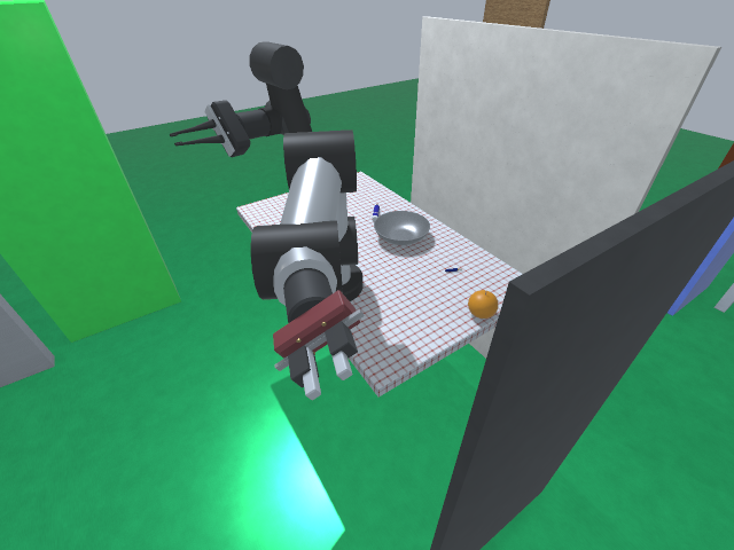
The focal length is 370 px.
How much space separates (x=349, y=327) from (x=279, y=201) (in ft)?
3.163

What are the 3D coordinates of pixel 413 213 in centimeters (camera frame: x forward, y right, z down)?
(112.0, 14.0, -18.5)

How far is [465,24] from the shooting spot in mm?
1144

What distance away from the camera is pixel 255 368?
1649 millimetres

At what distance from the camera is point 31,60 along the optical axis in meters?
1.219

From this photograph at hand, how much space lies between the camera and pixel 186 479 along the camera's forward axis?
1291 millimetres

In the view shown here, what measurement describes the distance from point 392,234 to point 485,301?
39.5cm

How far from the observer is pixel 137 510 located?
1219 mm

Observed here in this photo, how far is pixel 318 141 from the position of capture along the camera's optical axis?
62.5 centimetres

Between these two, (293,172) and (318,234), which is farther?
(293,172)

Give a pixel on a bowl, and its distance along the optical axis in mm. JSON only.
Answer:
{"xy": [401, 227], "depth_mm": 1126}

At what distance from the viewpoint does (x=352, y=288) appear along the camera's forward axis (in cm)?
86.9

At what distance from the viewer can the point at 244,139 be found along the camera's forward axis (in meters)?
0.787

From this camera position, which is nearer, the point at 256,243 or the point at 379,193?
the point at 256,243

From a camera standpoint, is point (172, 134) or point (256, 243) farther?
point (172, 134)

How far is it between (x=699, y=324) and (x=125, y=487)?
254.3 centimetres

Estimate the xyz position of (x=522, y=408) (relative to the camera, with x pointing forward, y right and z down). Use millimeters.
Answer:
(471, 197, 170)

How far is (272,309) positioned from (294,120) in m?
1.252
